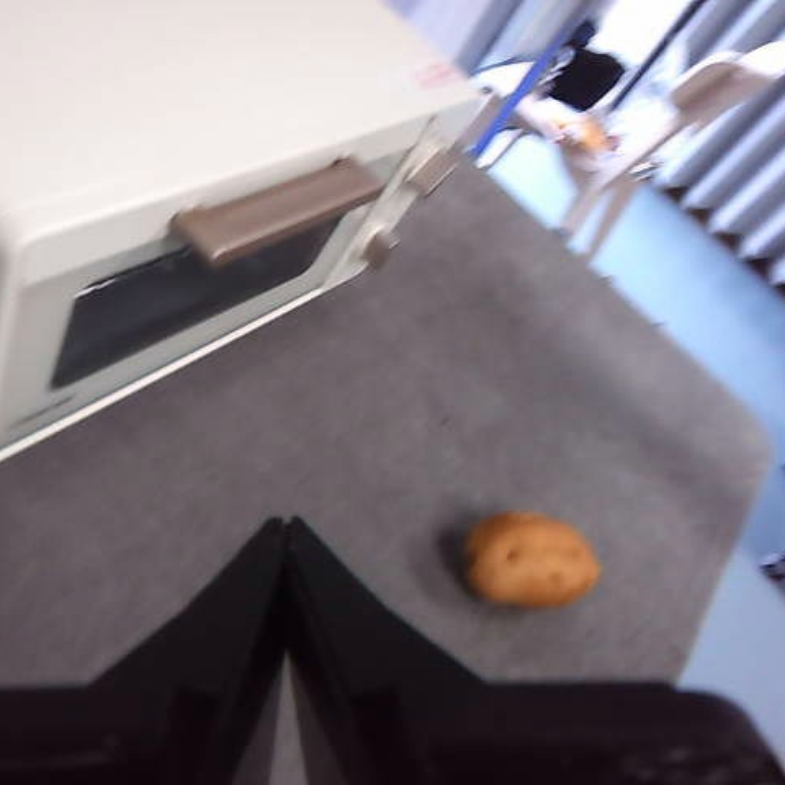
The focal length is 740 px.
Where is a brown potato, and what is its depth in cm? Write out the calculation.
Position in the image: (530, 560)
Opposite edges: (468, 560), (597, 560)
Apparent size = 597 − 468 = 129 px
Real size ≈ 8.9 cm
Distance = focal length × real size ÷ apparent size = 740 × 8.9 ÷ 129 = 51.1 cm
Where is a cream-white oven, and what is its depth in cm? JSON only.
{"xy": [44, 203], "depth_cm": 27.4}
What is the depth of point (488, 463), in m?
0.59
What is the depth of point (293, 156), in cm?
35.9
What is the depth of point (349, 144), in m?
0.40
